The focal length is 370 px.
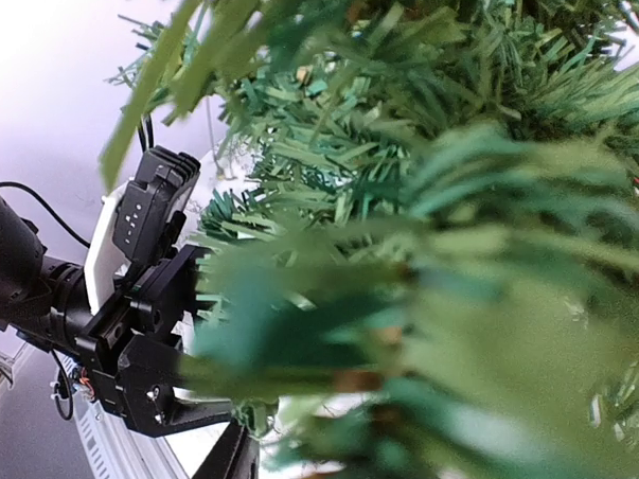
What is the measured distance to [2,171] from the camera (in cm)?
45.1

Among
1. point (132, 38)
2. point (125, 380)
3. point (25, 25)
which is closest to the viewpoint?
point (125, 380)

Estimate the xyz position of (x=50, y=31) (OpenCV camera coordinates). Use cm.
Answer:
(-44.3, -34.6, 41.9)

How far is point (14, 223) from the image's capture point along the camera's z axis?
0.489ft

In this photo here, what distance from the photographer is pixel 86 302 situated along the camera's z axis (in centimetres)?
17.9

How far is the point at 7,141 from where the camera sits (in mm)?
441

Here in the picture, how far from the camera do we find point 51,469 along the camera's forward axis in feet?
1.15

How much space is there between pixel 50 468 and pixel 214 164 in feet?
1.92

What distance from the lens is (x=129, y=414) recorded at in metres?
0.16

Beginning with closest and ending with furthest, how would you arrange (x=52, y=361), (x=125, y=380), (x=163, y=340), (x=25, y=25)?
1. (x=125, y=380)
2. (x=163, y=340)
3. (x=25, y=25)
4. (x=52, y=361)

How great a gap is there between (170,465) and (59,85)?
0.60 m

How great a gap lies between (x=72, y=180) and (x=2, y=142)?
0.507ft

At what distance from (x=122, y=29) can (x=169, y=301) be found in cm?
57.4

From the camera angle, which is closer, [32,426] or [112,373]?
[112,373]

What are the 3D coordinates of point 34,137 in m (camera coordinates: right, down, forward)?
(-0.486, -0.175, 0.474)

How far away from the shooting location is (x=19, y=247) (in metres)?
0.15

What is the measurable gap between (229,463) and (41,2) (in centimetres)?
69.5

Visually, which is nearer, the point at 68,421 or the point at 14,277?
the point at 14,277

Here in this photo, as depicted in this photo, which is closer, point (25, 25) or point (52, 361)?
point (25, 25)

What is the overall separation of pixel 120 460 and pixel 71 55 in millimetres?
620

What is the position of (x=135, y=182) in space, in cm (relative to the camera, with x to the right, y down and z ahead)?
(-7.9, -2.4, 14.2)

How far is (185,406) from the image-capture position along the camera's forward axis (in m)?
0.17

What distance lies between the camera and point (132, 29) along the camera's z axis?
519 mm
